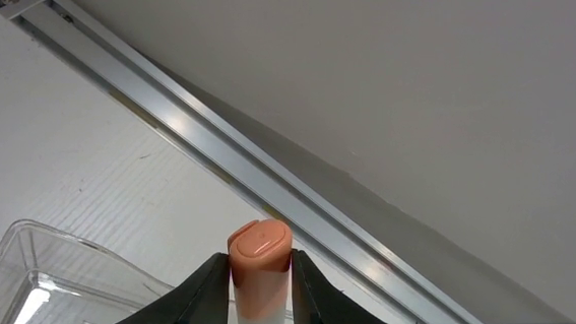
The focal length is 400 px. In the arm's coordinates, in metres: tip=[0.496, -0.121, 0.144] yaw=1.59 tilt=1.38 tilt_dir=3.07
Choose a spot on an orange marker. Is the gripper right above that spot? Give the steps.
Orange marker: at (259, 249)
Going straight down, the gripper lands at: (260, 259)
Gap right in the picture ≈ -0.006 m
Gap up in the picture ≈ -0.002 m
Picture right, in the arm's axes = (cos(yaw), sin(yaw)) = (cos(1.59), sin(1.59)) = (-0.019, 1.000)
Picture up, in the arm's axes = (-sin(yaw), cos(yaw)) = (-1.000, -0.019)
Move = gap right × picture right + gap up × picture up = -0.006 × (-0.019, 1.000) + (-0.002) × (-1.000, -0.019) = (0.002, -0.006) m
Goal = tip + move = (0.496, -0.121) + (0.002, -0.006) = (0.498, -0.127) m
Length of the move = √(0.002² + (-0.006)²) = 0.006 m
Lined up (within 0.02 m)? 0.006 < 0.02, so yes
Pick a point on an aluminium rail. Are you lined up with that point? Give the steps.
Aluminium rail: at (252, 154)
Going straight down, the gripper lands at: (260, 259)
Gap right in the picture ≈ 0.047 m
Gap up in the picture ≈ 0.145 m
Picture right, in the arm's axes = (cos(yaw), sin(yaw)) = (cos(1.59), sin(1.59)) = (-0.019, 1.000)
Picture up, in the arm's axes = (-sin(yaw), cos(yaw)) = (-1.000, -0.019)
Move = gap right × picture right + gap up × picture up = 0.047 × (-0.019, 1.000) + 0.145 × (-1.000, -0.019) = (-0.146, 0.044) m
Goal = tip + move = (0.496, -0.121) + (-0.146, 0.044) = (0.350, -0.077) m
Length of the move = √((-0.146)² + 0.044²) = 0.152 m
Lined up (within 0.02 m)? 0.152 ≥ 0.02, so no
